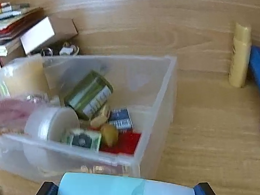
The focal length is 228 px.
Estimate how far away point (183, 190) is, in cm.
11.1
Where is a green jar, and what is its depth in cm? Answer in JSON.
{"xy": [90, 95], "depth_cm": 26.8}
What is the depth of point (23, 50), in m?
0.36
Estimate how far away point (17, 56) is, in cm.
35.4
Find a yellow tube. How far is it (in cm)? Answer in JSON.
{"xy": [240, 54], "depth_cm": 29.0}
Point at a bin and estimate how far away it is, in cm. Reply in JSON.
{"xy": [158, 113], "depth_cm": 17.7}
